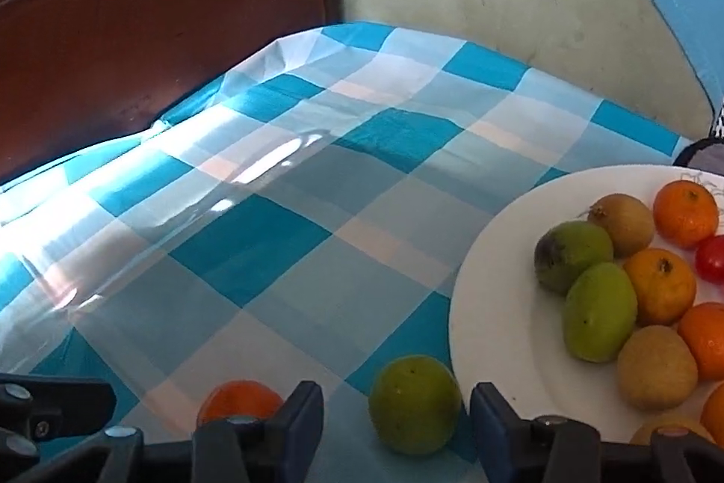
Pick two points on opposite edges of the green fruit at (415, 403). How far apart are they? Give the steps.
Actual size ≈ 3.3 cm
Opposite edges: (415, 354), (415, 457)
Apparent size = 457 - 354 = 103 px
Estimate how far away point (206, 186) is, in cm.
29.2
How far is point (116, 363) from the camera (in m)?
0.207
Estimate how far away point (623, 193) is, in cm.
22.4
